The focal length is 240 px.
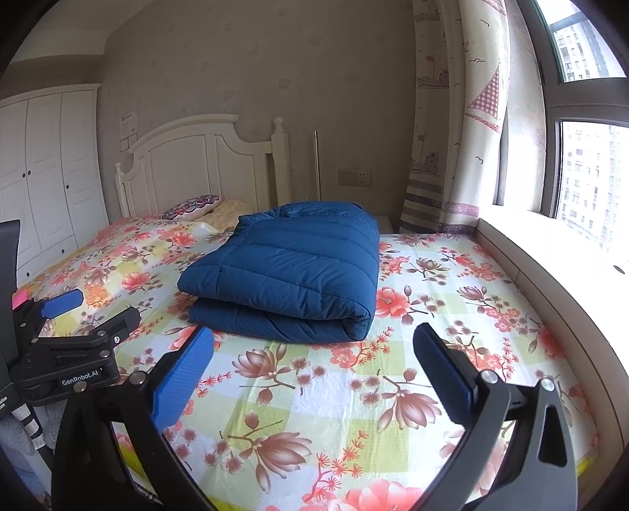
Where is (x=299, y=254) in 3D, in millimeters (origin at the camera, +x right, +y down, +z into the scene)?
(-17, -5, 294)

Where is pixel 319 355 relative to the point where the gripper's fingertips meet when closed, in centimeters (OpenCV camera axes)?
(0.6, 7.8, 14.2)

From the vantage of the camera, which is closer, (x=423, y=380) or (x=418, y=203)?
(x=423, y=380)

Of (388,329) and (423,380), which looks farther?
(388,329)

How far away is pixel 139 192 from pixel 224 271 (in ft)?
6.028

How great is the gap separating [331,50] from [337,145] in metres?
0.574

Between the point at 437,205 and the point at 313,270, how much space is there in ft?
2.569

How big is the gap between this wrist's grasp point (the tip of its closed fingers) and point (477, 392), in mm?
90

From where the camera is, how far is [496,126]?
37.9 centimetres

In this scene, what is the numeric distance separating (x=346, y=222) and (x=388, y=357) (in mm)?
222

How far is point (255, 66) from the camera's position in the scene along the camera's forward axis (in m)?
1.045

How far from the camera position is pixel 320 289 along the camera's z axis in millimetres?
265

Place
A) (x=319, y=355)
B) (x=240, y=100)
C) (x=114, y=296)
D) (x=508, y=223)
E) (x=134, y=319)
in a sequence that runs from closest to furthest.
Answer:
(x=134, y=319) < (x=319, y=355) < (x=114, y=296) < (x=508, y=223) < (x=240, y=100)

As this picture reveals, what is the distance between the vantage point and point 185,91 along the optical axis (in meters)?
1.160

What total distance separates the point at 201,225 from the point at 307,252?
1.794ft

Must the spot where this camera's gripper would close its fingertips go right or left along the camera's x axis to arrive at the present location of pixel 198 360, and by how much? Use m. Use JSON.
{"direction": "left", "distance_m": 0.052}

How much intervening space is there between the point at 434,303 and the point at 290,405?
0.260 m

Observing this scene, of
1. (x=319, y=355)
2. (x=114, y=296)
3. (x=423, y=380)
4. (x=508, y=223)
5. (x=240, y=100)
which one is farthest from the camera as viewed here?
(x=240, y=100)

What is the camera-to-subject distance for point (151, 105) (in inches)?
48.53

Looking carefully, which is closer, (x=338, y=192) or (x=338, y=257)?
(x=338, y=257)

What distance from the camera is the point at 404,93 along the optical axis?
38.05 inches

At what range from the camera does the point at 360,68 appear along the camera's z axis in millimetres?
960

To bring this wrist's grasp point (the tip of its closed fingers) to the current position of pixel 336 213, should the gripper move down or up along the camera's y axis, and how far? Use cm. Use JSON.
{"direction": "up", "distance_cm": 11.9}

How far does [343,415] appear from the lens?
197mm

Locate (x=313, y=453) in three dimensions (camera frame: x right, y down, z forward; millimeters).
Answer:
(0, 170, 162)

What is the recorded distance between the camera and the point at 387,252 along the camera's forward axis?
1.684ft

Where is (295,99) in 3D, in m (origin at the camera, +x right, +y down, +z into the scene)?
(-0.097, -0.848, 1.096)
